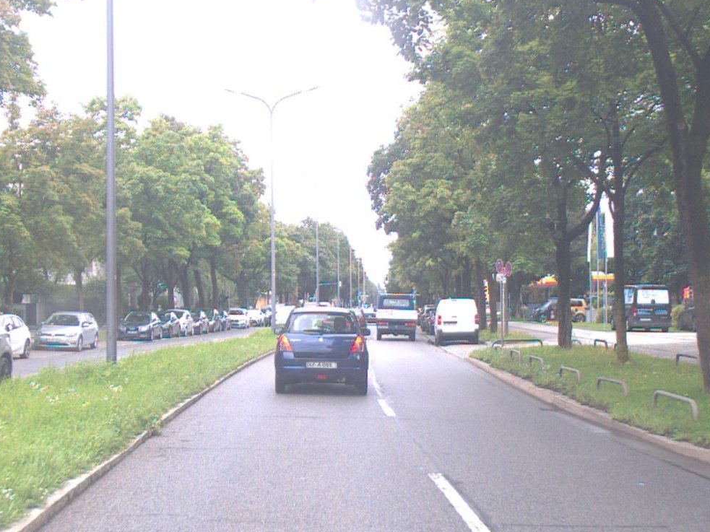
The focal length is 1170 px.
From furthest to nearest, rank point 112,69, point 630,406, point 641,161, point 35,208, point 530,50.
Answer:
1. point 35,208
2. point 641,161
3. point 530,50
4. point 112,69
5. point 630,406

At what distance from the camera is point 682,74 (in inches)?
833

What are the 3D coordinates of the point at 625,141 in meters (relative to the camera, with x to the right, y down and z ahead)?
(6.16, -2.70, 26.91)

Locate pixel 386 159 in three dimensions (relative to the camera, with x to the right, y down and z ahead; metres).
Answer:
(1.69, -5.56, 64.68)

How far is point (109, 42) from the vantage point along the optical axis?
1930cm

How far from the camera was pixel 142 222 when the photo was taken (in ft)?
185

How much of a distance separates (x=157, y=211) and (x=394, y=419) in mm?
48078

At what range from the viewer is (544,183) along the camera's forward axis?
118 ft

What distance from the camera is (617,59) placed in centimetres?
2085

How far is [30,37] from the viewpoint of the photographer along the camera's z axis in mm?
32035

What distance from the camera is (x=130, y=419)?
1270 cm

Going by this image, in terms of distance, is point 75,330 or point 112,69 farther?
point 75,330

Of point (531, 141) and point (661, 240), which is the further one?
point (661, 240)

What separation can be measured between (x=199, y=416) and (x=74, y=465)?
19.8 ft

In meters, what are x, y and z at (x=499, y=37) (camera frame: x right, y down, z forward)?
(2.49, -3.77, 20.40)

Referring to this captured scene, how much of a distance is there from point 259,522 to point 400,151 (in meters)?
56.9

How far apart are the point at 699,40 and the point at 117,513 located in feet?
51.7

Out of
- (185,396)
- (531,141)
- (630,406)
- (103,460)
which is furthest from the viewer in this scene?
(531,141)

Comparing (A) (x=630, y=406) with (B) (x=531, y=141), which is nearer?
(A) (x=630, y=406)

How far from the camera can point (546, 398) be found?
20537 mm

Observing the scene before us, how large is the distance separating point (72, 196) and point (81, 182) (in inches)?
308

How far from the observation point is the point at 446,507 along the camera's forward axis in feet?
28.6

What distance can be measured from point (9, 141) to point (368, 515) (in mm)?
38593
